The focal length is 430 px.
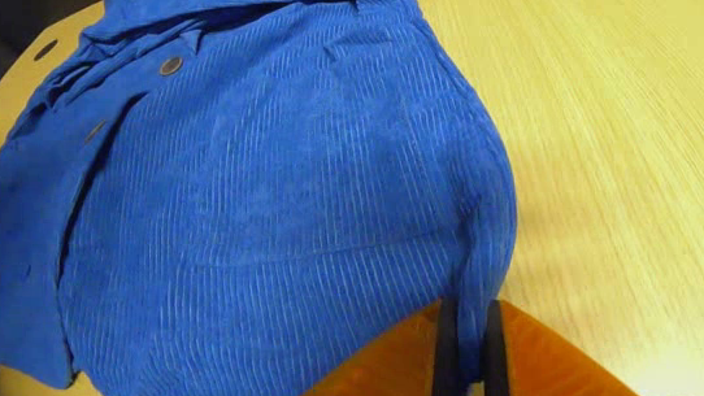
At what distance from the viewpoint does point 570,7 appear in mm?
252

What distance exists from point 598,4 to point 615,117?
0.139 m

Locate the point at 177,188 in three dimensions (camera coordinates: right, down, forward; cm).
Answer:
(-10.6, -0.3, 23.7)

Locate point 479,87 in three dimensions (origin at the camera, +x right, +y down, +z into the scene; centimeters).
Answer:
(7.3, -7.3, 22.8)

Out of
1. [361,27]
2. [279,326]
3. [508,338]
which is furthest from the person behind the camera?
[361,27]

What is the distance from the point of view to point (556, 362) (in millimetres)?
101

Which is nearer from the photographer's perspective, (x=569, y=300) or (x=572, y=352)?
(x=572, y=352)

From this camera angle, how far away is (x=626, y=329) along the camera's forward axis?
0.444ft

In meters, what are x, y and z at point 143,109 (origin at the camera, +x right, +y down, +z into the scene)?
(-0.150, -0.061, 0.263)

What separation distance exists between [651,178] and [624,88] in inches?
2.83

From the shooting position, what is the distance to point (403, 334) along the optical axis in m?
0.128

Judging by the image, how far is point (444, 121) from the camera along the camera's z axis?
8.14 inches

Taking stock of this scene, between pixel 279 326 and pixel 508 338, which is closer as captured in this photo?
pixel 508 338

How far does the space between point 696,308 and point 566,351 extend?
81mm

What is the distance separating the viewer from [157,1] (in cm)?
42.0

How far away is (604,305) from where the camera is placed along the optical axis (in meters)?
0.144

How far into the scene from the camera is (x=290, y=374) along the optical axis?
163 mm

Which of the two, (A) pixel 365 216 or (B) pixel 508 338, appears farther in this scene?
(A) pixel 365 216

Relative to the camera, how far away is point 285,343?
0.171 metres

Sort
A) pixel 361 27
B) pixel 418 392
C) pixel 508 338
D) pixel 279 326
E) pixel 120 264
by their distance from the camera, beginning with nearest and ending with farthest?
pixel 418 392 → pixel 508 338 → pixel 279 326 → pixel 120 264 → pixel 361 27

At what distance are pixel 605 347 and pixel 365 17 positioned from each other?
28.2 centimetres

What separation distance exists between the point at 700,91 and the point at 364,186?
0.208 metres

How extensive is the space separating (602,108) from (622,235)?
0.287ft
